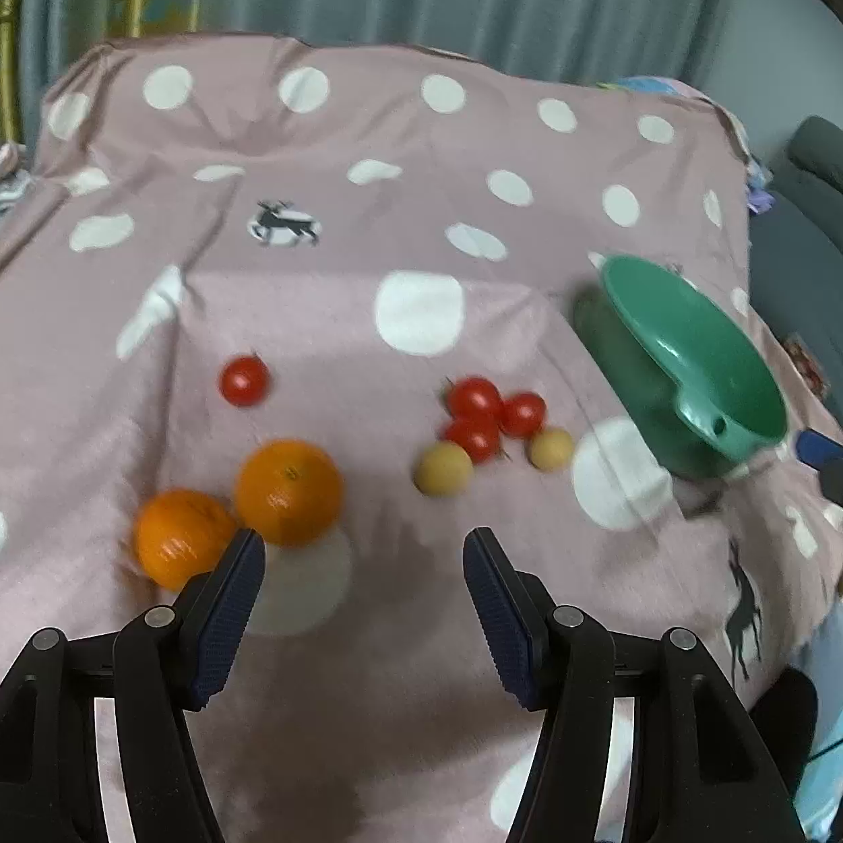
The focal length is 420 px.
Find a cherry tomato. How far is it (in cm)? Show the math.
Location: (244, 379)
Edge pixels: (218, 380), (269, 380)
Apparent size = 269 − 218 = 51 px
Physical size ≈ 2.8 cm
Depth = focal length × physical size ÷ apparent size = 420 × 2.8 ÷ 51 = 23.1 cm
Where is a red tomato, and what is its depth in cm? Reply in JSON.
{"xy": [525, 409], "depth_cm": 22.6}
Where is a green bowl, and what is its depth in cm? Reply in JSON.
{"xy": [652, 324], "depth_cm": 32.5}
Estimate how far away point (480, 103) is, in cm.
46.8
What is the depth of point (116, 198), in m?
0.35
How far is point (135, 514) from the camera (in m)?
0.15
